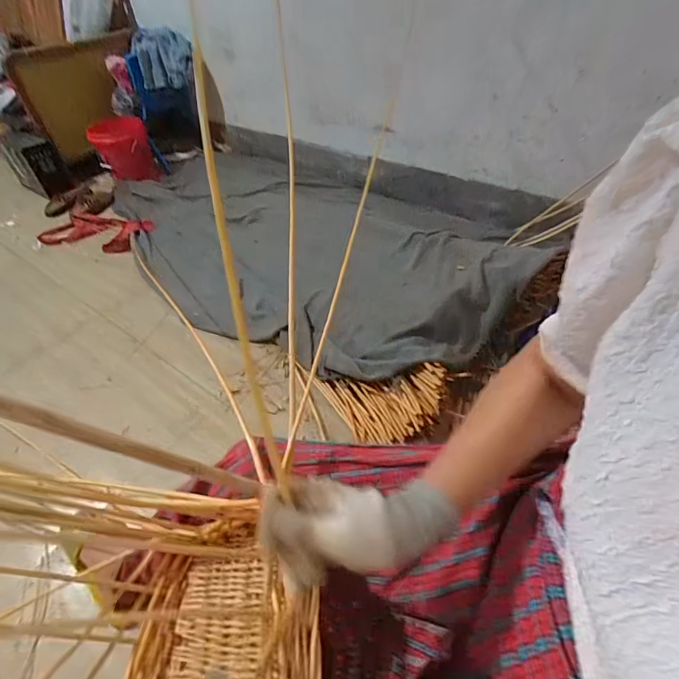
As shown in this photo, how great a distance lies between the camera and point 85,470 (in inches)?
34.96

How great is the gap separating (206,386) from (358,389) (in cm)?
40.6

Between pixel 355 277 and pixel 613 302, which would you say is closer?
pixel 613 302

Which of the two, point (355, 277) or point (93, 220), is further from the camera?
point (93, 220)

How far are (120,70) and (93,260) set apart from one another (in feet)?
2.88

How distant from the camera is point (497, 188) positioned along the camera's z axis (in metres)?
1.37

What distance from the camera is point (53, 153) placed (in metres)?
1.63

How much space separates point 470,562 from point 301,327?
774 mm

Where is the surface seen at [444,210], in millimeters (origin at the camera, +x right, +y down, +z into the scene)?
(401, -495, 1502)

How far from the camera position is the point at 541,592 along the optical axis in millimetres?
323

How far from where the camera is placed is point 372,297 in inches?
43.09

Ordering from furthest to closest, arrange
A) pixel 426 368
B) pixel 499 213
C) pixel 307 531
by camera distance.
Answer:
pixel 499 213 > pixel 426 368 > pixel 307 531

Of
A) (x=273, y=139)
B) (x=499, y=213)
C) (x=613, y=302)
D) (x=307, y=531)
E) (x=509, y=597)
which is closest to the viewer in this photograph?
(x=613, y=302)

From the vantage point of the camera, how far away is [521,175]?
1296mm

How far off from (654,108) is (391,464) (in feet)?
4.21

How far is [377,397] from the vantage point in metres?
0.94

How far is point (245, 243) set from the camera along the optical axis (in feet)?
4.35

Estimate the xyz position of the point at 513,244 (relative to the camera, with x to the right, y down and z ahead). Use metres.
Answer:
(0.552, -0.301, 1.240)

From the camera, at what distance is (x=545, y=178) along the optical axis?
1282 millimetres

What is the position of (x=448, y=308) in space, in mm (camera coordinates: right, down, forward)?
(276, -79, 991)

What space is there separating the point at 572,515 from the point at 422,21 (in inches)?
34.99

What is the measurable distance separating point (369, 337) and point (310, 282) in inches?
10.25

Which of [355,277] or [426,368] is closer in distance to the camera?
[426,368]
